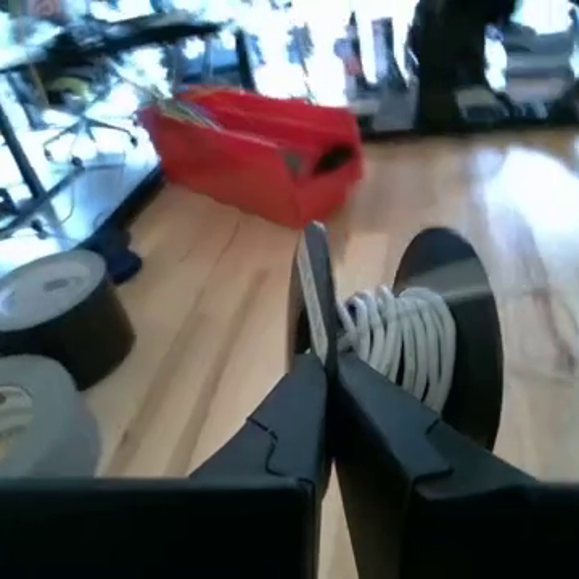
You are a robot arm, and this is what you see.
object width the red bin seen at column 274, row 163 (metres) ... 0.14
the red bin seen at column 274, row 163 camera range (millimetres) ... 508
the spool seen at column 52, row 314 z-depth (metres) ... 0.39
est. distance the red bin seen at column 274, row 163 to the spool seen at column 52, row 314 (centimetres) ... 25
